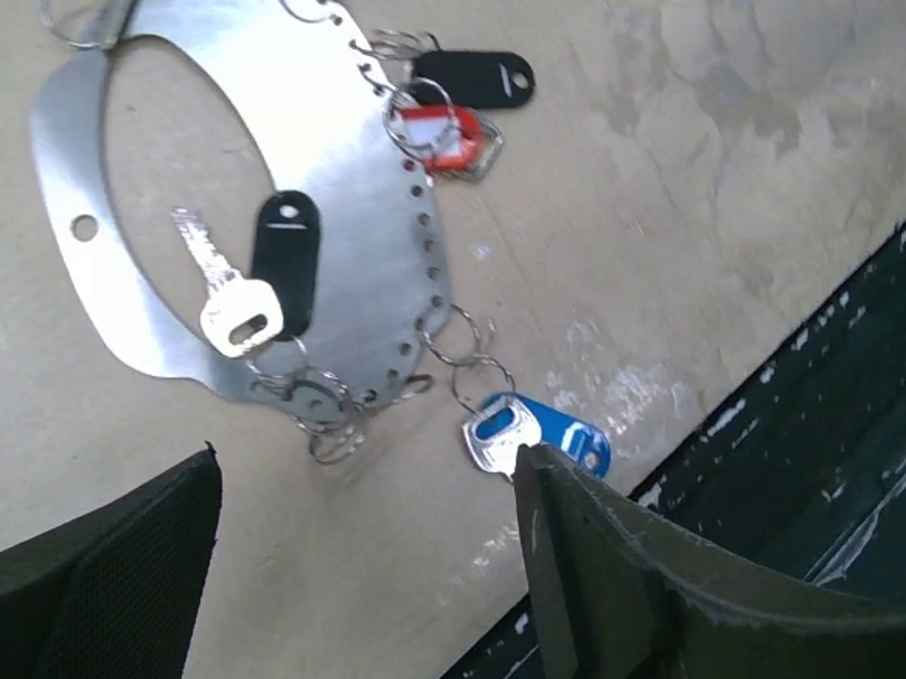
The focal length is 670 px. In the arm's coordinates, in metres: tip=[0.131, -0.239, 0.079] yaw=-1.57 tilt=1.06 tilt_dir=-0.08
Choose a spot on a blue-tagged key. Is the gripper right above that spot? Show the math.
Blue-tagged key: pixel (560, 424)
Spot straight below the gripper: (354, 466)
Offset right in the image ≈ 0.069 m
Offset up in the image ≈ 0.014 m
Image right, in the arm's axes = (cos(yaw), sin(yaw)) = (cos(-1.57), sin(-1.57)) = (0.001, -1.000)
Image up, in the arm's axes = (-sin(yaw), cos(yaw)) = (1.000, 0.001)
Move = offset right * image right + offset up * image up = 0.069 * (0.001, -1.000) + 0.014 * (1.000, 0.001) = (0.014, -0.069) m
Goal = tip + move = (0.131, -0.239) + (0.014, -0.069) = (0.145, -0.308) m
Length of the move = sqrt(0.014^2 + (-0.069)^2) = 0.070 m
Lined up (within 0.02 m)? 0.070 >= 0.02, so no
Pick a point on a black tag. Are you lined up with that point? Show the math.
Black tag: pixel (285, 250)
Spot straight below the gripper: (354, 466)
Offset right in the image ≈ -0.025 m
Offset up in the image ≈ 0.069 m
Image right, in the arm's axes = (cos(yaw), sin(yaw)) = (cos(-1.57), sin(-1.57)) = (0.001, -1.000)
Image up, in the arm's axes = (-sin(yaw), cos(yaw)) = (1.000, 0.001)
Move = offset right * image right + offset up * image up = -0.025 * (0.001, -1.000) + 0.069 * (1.000, 0.001) = (0.069, 0.025) m
Goal = tip + move = (0.131, -0.239) + (0.069, 0.025) = (0.200, -0.214) m
Length of the move = sqrt(0.069^2 + 0.025^2) = 0.073 m
Lined up (within 0.02 m)? 0.073 >= 0.02, so no
